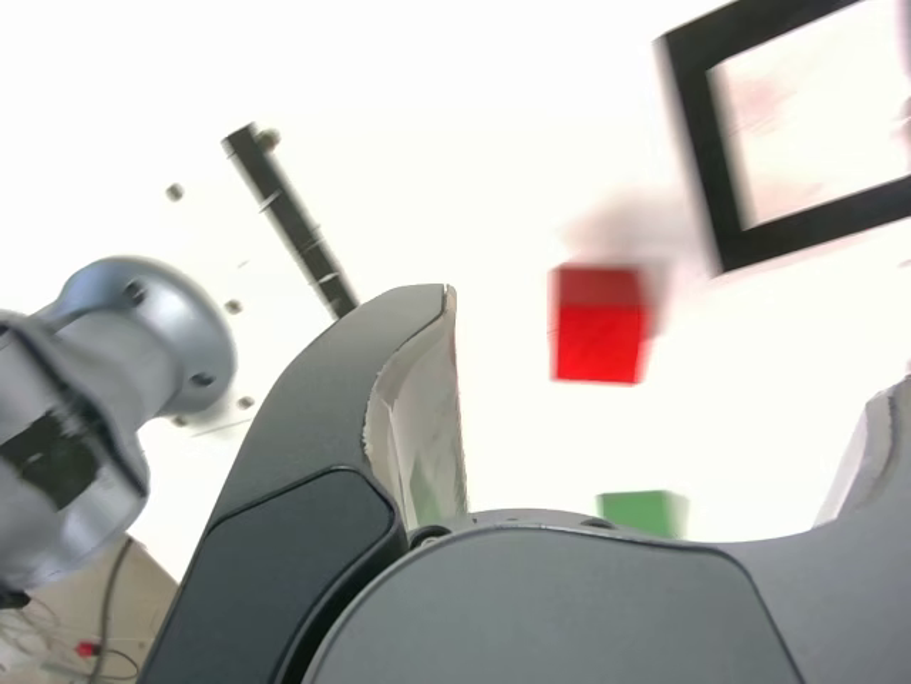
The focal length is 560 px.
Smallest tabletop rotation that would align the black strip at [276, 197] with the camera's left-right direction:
63°
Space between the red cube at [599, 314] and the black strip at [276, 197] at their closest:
10.6 centimetres
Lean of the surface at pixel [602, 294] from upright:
0°
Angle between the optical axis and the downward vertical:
33°
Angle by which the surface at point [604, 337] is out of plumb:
90°
